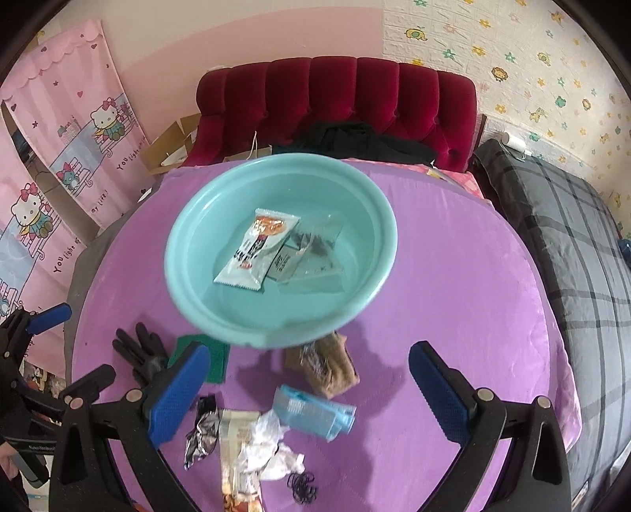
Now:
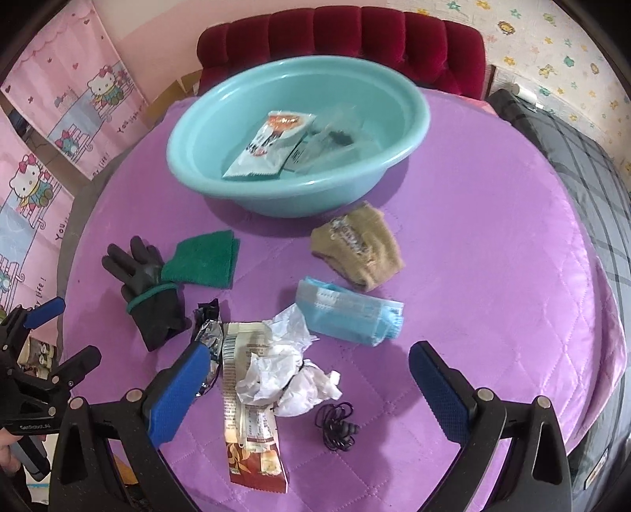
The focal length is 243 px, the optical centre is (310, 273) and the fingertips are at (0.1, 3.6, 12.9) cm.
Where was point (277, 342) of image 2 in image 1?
[259, 436]
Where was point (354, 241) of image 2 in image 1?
[318, 365]
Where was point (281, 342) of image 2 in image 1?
[262, 436]
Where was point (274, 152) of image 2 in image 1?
[258, 262]
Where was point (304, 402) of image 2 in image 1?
[279, 473]
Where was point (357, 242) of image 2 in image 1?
[321, 365]
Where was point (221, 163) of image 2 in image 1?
[212, 266]
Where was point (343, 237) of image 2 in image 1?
[310, 362]
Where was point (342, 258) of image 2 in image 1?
[309, 376]
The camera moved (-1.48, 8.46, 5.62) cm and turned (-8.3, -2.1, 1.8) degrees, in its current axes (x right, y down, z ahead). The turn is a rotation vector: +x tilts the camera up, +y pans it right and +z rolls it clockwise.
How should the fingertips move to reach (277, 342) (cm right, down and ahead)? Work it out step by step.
Match in image 1: (259, 436)
Lens distortion: too large to triangulate
Depth ≈ 16.4 cm
Right of the camera ≈ -2.3 cm
Down from the camera ≈ 4.8 cm
From the fingertips = (right, down, depth) - fingertips = (-2.3, 4.8, 16.4) - (0.1, 3.6, 12.9) = (-2.4, 1.2, 3.5) cm
Between the fingers? no
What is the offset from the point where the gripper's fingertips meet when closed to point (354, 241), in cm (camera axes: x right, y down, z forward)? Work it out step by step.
Match in image 1: (318, 365)
Lens distortion: too large to triangulate
Depth ≈ 19.2 cm
Right of the camera = (x - centre x) · depth / focal length = (354 - 310) · 19.2 / 243 = 3.5 cm
Down from the camera = (y - centre y) · depth / focal length = (241 - 273) · 19.2 / 243 = -2.5 cm
From the fingertips = (right, down, depth) - fingertips = (3.5, -2.5, 19.2) - (0.1, 3.6, 12.9) = (3.4, -6.1, 6.3) cm
Between the fingers? no
